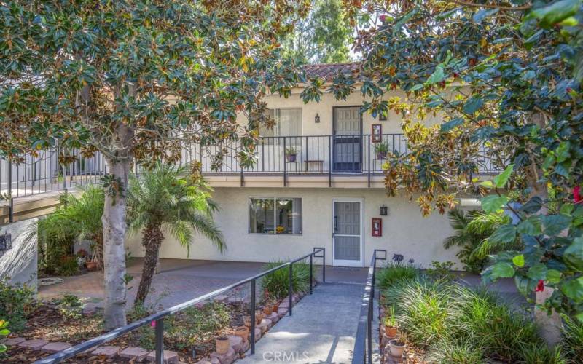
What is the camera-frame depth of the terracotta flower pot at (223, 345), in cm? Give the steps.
Edges: (222, 336), (222, 354)
Real span across the view ≈ 24.2 cm
Span in the image = 354 - 336 = 18 px
Focal length ≈ 420 px
Distance from the camera = focal length · real span / span in the image = 420 · 24.2 / 18 = 564.7 cm
